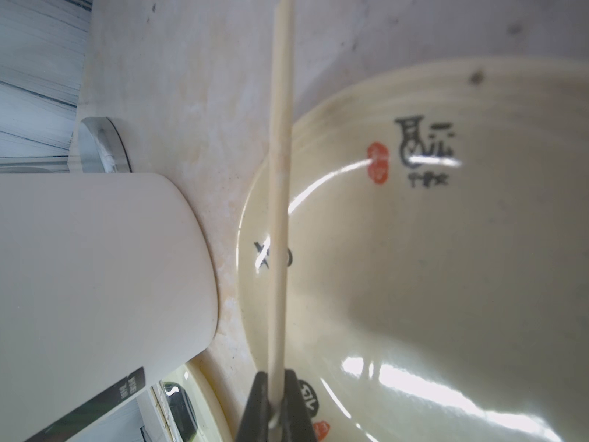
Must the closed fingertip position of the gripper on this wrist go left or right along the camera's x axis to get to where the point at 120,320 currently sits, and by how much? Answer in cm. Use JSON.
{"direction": "left", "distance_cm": 8.9}

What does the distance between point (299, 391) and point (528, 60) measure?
0.326ft

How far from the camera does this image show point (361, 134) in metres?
0.086

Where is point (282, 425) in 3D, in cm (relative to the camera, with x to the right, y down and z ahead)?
(-0.4, 5.6, 7.0)

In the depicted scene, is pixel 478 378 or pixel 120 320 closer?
pixel 478 378

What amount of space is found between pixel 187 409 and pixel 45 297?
248mm

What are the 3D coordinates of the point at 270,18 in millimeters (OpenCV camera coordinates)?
(-11, -81, 110)

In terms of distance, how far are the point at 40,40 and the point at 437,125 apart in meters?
0.463

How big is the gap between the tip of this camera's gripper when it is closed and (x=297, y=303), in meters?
0.036

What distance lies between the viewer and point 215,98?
0.477 ft

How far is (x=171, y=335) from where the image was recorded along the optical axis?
0.149 metres

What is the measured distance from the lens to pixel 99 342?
11.8 cm

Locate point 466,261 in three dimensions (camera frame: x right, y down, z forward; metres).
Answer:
(0.049, 0.011, 0.074)

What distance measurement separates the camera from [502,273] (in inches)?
2.72

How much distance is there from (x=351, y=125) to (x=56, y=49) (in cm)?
44.2

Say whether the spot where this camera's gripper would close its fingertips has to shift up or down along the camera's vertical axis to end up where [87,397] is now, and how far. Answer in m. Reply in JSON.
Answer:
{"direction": "down", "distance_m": 0.031}

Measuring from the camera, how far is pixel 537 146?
6.1 cm

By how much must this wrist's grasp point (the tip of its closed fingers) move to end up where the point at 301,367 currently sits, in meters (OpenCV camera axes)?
(0.010, 0.017, 0.036)

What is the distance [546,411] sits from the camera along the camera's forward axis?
0.222 feet

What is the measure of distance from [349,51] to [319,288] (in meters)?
0.086

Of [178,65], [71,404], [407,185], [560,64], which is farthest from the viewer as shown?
[178,65]

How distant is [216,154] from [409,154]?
0.378ft

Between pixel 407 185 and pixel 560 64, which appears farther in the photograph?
pixel 407 185

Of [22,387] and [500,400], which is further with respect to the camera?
[22,387]

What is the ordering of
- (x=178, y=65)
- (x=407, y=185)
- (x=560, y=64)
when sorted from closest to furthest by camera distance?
(x=560, y=64) → (x=407, y=185) → (x=178, y=65)

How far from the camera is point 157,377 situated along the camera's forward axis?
0.153 meters

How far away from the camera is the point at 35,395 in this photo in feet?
0.328
